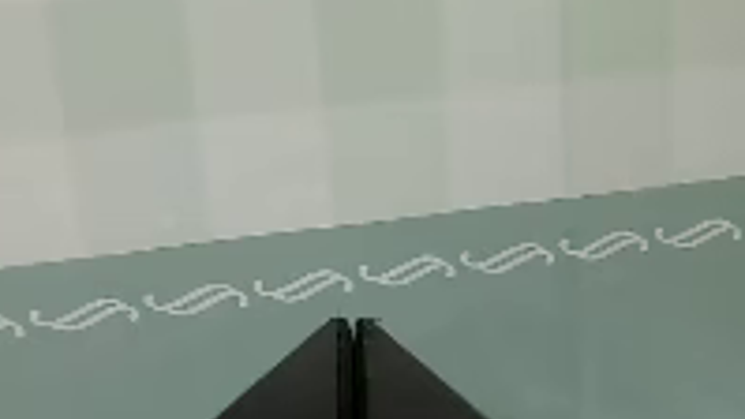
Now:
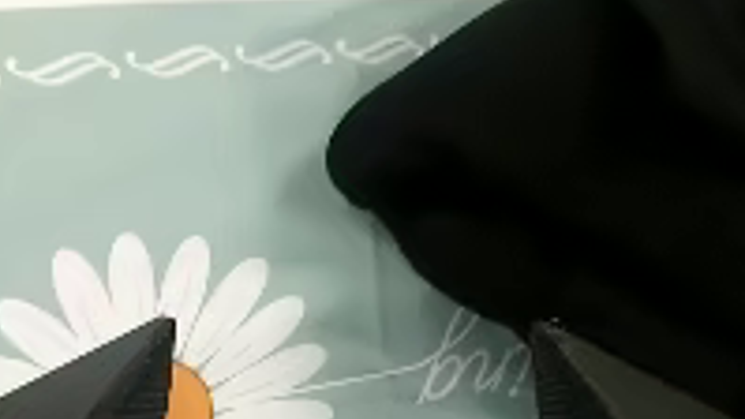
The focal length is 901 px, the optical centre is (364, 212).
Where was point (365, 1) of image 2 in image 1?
[589, 204]
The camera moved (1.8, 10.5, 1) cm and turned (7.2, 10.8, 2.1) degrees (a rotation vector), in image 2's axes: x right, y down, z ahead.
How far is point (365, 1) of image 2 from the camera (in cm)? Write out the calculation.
In image 1: (589, 204)
Lens distortion: small
Corrected for the turn = (589, 204) rotated by (-7.2, -10.8, -2.1) degrees = (417, 312)
Parallax in y = 312 − 1 = 311 px
Pixels from centre = 312 − 212 = 100 px
Depth = (focal length × move down − pixels from centre × move ahead) / parallax = (901 × 10.5 − 100 × 1) / 311 = (9460.5 − 100) / 311 = 9360.5 / 311 = 30.1 cm
